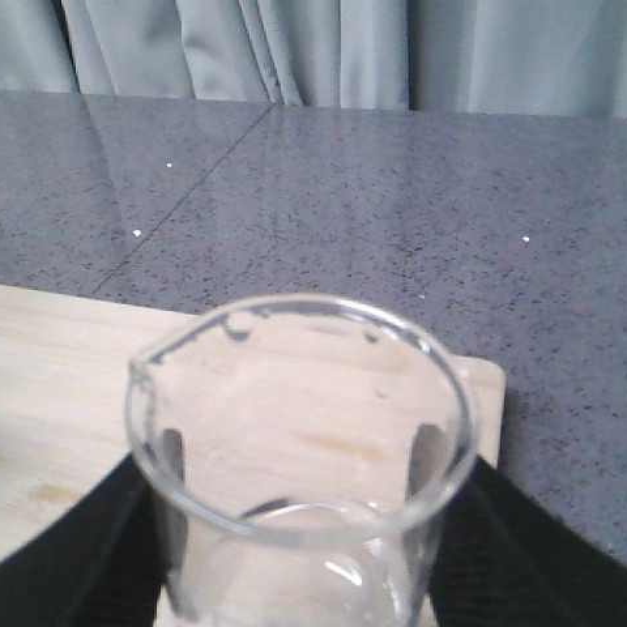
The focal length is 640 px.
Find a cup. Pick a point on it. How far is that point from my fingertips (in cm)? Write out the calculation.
Where the fingertips would meet: pixel (307, 473), depth ≈ 11.7 cm
Cup: pixel (303, 425), depth ≈ 12.2 cm
Forward = object depth - fingertip depth = 12.2 - 11.7 = 0.5 cm
Right of the fingertips ≈ -0.1 cm
Down from the fingertips ≈ -0.8 cm
Total distance = sqrt(forward^2 + right^2 + down^2) = sqrt(0.5^2 + (-0.1)^2 + (-0.8)^2) = 0.9 cm
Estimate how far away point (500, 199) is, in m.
0.40
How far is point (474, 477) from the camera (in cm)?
9.2
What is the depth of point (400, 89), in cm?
52.8
